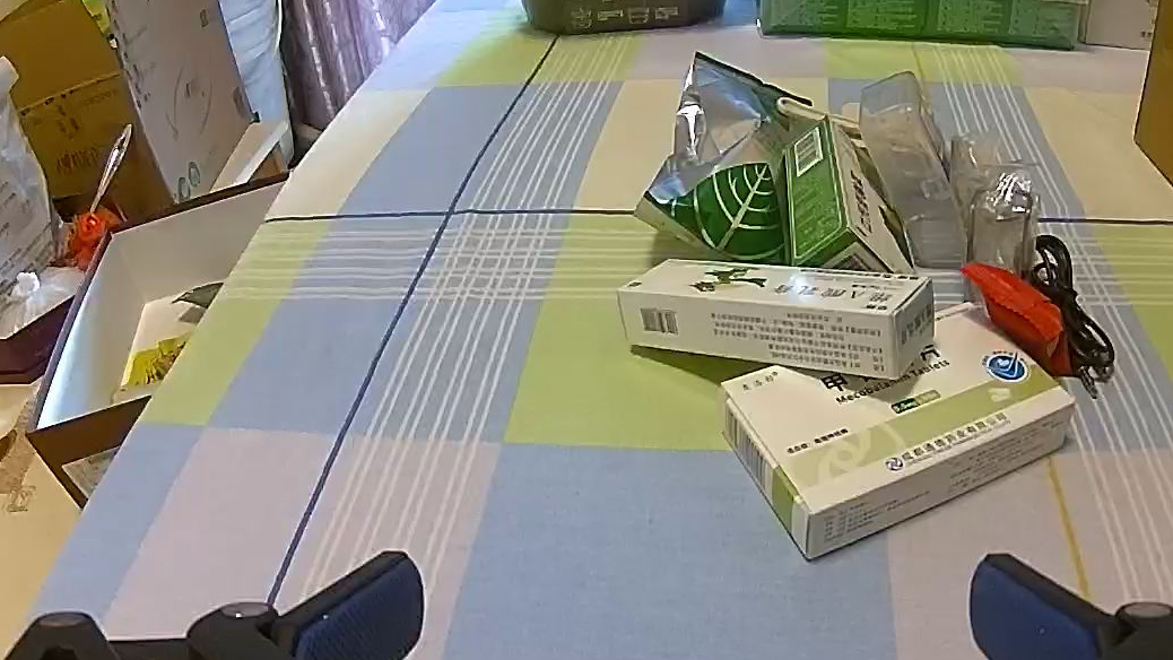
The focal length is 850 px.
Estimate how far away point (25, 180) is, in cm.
81.6
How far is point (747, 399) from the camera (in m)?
0.311
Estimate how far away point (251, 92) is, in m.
1.332
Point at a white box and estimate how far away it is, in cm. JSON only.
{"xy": [831, 321], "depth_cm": 30.1}
